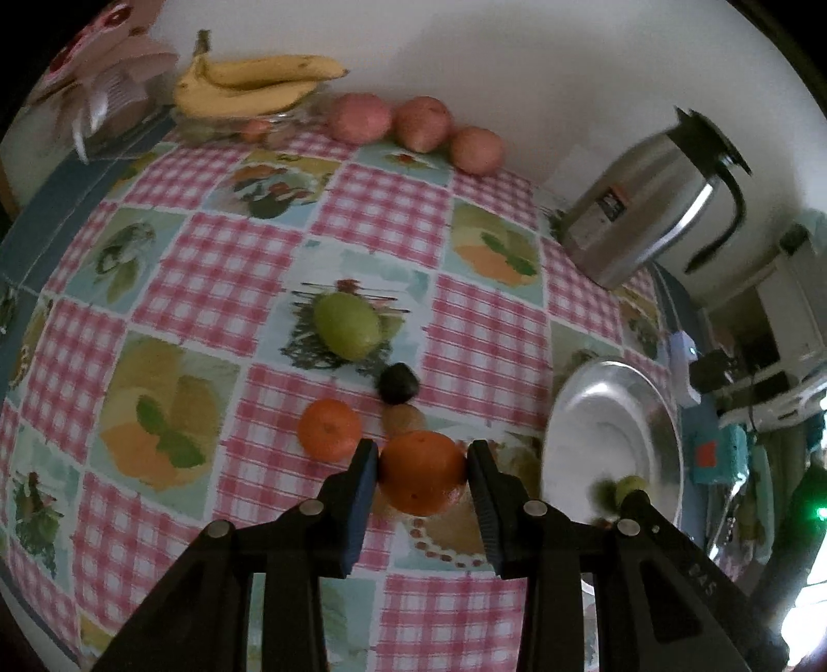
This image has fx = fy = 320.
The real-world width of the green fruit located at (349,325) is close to 1.9 inches.
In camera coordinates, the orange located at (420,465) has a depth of 4.3 inches.
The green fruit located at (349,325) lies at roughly 7.8 inches from the camera.
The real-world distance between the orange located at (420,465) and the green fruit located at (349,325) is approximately 4.6 inches.
